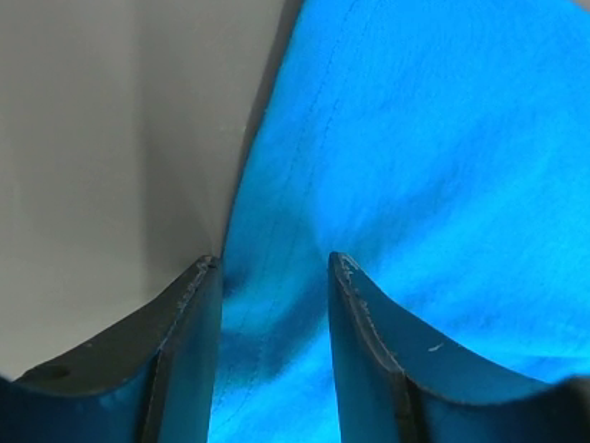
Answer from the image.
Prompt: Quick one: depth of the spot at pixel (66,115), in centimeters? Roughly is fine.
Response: Roughly 12cm from the viewpoint.

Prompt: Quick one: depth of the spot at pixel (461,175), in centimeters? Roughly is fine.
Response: Roughly 16cm from the viewpoint.

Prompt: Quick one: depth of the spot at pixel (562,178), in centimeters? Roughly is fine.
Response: Roughly 18cm from the viewpoint.

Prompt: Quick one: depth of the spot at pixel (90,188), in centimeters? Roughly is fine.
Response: Roughly 13cm from the viewpoint.

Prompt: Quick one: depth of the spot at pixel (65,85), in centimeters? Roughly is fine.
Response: Roughly 12cm from the viewpoint.

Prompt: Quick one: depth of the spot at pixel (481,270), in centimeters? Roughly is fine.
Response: Roughly 18cm from the viewpoint.

